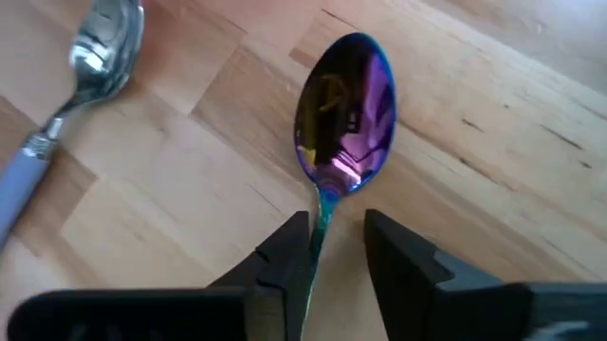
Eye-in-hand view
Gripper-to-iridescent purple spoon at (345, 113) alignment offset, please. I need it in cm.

right 0.1, up 3.8

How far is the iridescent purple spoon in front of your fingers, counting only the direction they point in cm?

0.6

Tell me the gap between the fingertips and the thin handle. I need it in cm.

0.8

